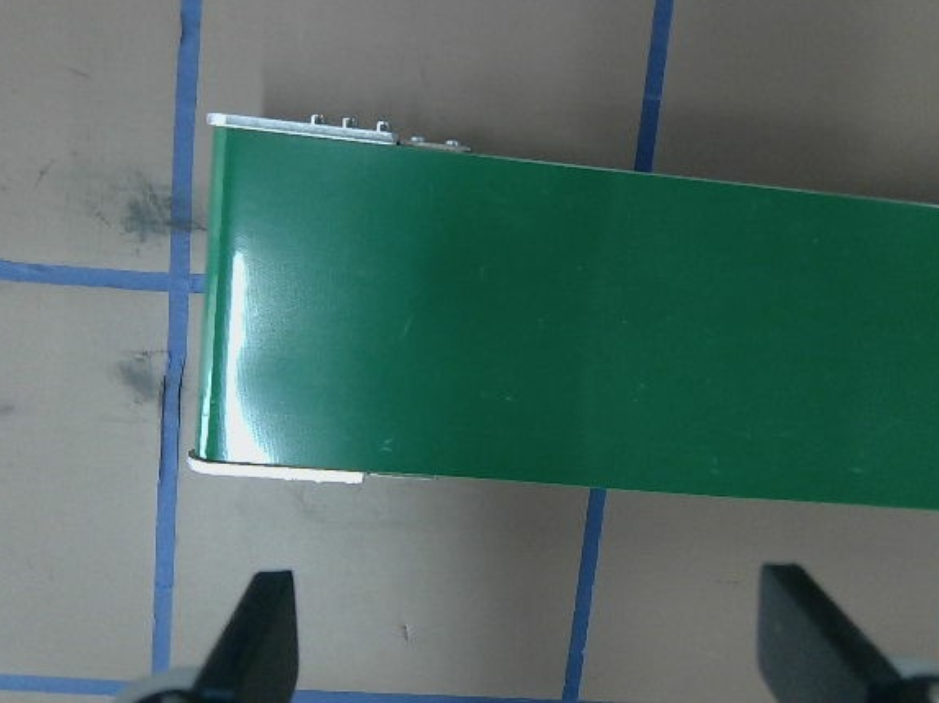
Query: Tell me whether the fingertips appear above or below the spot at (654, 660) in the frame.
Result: Above.
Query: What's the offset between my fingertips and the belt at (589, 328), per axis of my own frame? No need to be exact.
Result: Right 5 cm / up 3 cm / forward 20 cm.
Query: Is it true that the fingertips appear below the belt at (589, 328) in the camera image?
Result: Yes.
